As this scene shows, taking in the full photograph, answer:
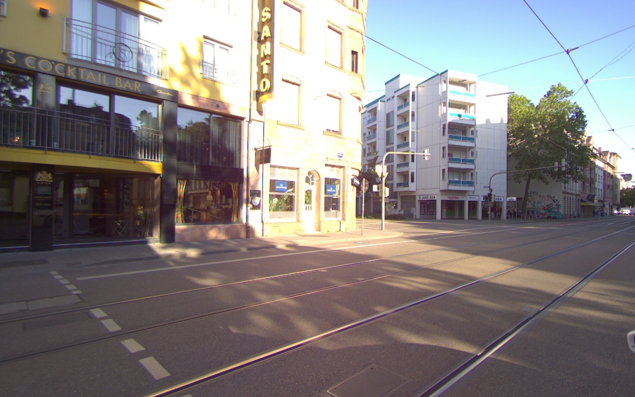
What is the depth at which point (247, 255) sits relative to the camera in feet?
31.8

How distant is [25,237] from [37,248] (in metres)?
2.03

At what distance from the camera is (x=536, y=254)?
10.6 metres

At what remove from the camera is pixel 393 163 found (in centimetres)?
5125

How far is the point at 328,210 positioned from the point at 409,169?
1276 inches

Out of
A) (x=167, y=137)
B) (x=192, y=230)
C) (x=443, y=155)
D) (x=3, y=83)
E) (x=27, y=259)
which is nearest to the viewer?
(x=27, y=259)

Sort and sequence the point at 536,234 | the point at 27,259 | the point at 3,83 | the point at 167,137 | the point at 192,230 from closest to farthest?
the point at 27,259 → the point at 3,83 → the point at 167,137 → the point at 192,230 → the point at 536,234

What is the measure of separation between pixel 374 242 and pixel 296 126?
6.83 metres

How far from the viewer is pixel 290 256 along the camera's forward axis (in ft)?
31.8

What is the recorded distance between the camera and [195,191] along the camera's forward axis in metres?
16.9

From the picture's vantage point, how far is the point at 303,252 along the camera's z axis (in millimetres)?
10238

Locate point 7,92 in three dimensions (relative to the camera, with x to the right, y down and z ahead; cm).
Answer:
(-870, -286, 947)

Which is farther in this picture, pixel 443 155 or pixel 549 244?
pixel 443 155

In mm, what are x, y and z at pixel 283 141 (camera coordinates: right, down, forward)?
(-1605, -2550, 15950)

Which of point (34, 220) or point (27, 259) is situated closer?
point (27, 259)

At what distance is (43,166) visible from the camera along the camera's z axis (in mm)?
9636

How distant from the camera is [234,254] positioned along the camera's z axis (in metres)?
9.84

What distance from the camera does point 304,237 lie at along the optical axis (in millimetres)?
14113

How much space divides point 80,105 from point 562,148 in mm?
58095

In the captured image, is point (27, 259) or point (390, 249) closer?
point (27, 259)

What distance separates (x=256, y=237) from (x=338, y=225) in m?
6.18

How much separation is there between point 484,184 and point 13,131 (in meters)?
40.4

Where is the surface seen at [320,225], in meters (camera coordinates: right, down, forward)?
(0.13, 1.34, 17.72)
